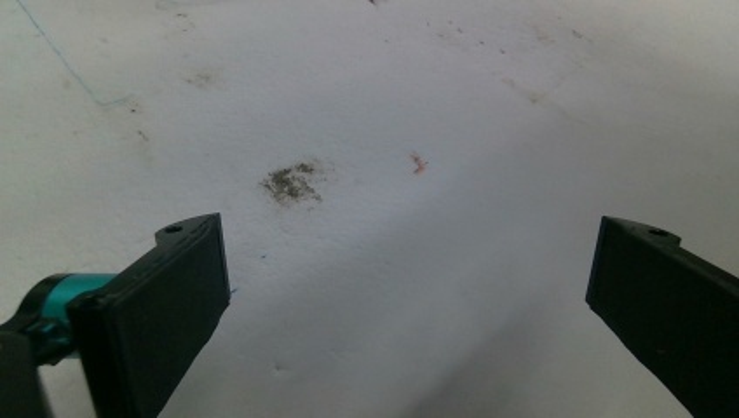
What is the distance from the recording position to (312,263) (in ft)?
0.443

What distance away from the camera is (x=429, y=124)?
0.611 ft

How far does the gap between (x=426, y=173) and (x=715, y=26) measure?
33.7 centimetres

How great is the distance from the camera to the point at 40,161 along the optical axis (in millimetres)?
139

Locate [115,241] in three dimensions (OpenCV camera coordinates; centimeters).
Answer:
(-8.6, 1.1, 12.7)

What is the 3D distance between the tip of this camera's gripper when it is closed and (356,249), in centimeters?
3.2

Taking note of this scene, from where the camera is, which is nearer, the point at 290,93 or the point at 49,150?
the point at 49,150

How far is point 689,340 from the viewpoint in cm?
7.0

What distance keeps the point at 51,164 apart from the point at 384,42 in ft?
0.560

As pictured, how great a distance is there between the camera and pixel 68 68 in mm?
167

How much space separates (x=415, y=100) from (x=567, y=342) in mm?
129

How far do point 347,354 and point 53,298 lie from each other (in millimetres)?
79

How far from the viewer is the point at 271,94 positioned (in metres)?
0.180

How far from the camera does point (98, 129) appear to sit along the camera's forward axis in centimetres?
15.2

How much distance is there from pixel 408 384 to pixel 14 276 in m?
0.126

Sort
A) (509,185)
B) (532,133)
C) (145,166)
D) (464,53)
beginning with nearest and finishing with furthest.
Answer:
(145,166) < (509,185) < (532,133) < (464,53)

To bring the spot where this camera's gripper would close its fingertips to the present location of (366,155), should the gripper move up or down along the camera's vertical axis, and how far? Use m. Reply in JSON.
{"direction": "up", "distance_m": 0.031}

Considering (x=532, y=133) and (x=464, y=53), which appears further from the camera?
(x=464, y=53)

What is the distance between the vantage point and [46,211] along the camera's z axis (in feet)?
0.423

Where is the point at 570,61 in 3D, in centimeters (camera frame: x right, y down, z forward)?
(13.0, -9.6, 24.4)

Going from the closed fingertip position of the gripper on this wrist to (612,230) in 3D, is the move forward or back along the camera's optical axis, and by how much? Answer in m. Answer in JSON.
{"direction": "back", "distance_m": 0.025}

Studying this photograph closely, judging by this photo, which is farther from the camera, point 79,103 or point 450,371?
point 79,103

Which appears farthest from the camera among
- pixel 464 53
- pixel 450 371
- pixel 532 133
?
pixel 464 53

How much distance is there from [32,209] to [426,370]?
0.470 ft

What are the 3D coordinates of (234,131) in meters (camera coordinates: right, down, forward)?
(-0.058, -0.034, 0.163)

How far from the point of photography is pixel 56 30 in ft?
0.591

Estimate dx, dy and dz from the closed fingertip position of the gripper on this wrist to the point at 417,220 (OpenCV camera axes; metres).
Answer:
(0.010, -0.003, 0.040)
